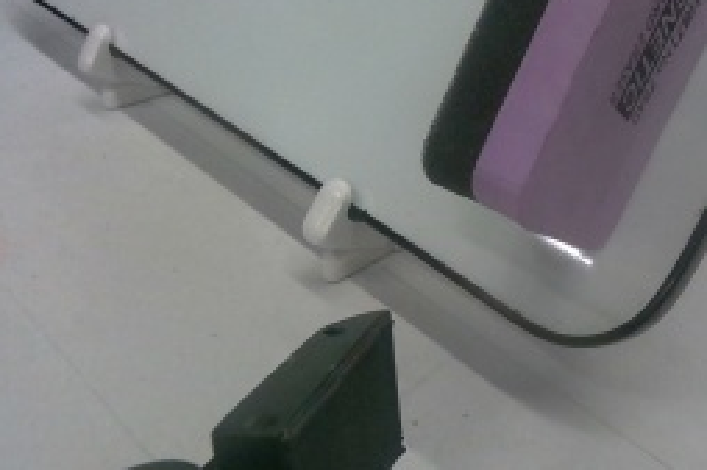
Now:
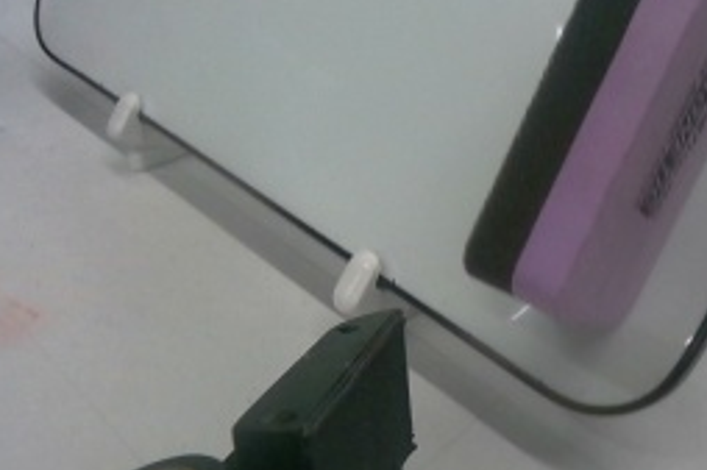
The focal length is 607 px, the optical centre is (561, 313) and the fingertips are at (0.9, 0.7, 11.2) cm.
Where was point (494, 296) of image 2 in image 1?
[461, 211]
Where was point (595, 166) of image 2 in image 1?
[562, 47]
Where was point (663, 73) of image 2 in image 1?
out of view
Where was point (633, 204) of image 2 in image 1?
[608, 99]
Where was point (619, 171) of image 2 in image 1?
[589, 49]
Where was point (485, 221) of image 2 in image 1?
[445, 117]
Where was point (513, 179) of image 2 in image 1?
[475, 68]
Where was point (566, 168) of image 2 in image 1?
[531, 51]
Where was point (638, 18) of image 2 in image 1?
out of view
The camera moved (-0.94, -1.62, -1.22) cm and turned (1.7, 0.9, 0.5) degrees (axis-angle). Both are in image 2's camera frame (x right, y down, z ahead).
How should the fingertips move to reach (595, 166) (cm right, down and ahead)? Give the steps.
Same point in image 1: (562, 47)
Lens distortion: small
Without the rotation = (562, 47) rotated by (-1.7, -0.9, -0.5) degrees = (550, 68)
Parallax in y = 68 - 166 = -98 px
Pixels from centre = 68 - 313 = -245 px
Depth = (focal length * move down - pixels from centre * move ahead) / parallax = (607 * (-1.62) - (-245) * (-1.22)) / (-98) = (-983.34 - 298.9) / (-98) = -1282.24 / (-98) = 13.1 cm
Right of the camera = (x - centre x) * depth / focal length = (595 - 561) * 13.1 / 607 = 0.7 cm
Down from the camera = (y - centre y) * depth / focal length = (166 - 313) * 13.1 / 607 = -3.2 cm
From the fingertips = (right, down, depth) - fingertips = (0.7, -3.2, 13.1) - (0.9, 0.7, 11.2) = (-0.2, -3.9, 1.9) cm
Between the fingers? no
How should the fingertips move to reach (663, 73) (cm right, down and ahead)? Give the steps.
Same point in image 1: out of view, so can't triangulate
Depth by eye ~ 12.5 cm
Right of the camera = (x - centre x) * depth / focal length = (663 - 561) * 12.5 / 607 = 2.1 cm
Down from the camera = (y - centre y) * depth / focal length = (73 - 313) * 12.5 / 607 = -4.9 cm
From the fingertips = (right, down, depth) - fingertips = (2.1, -4.9, 12.5) - (0.9, 0.7, 11.2) = (1.2, -5.6, 1.3) cm
Between the fingers? no
